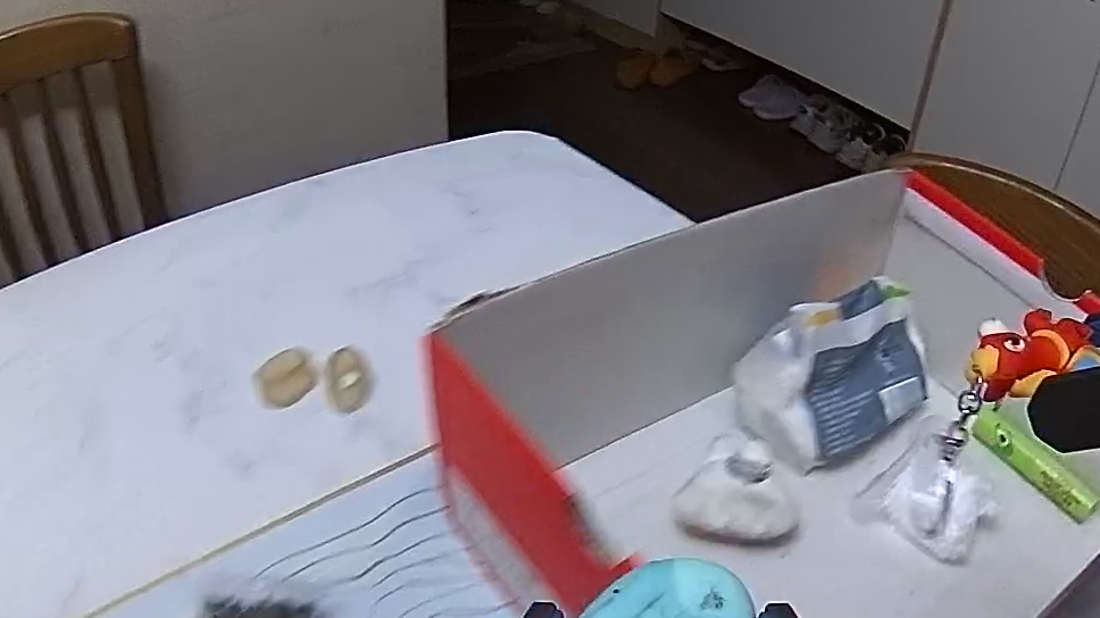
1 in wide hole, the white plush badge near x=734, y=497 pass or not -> No.
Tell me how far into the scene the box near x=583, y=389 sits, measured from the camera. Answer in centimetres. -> About 38 cm.
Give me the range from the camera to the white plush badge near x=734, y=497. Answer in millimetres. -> About 368 mm.
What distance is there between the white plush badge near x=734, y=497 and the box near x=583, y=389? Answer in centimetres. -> About 8 cm.
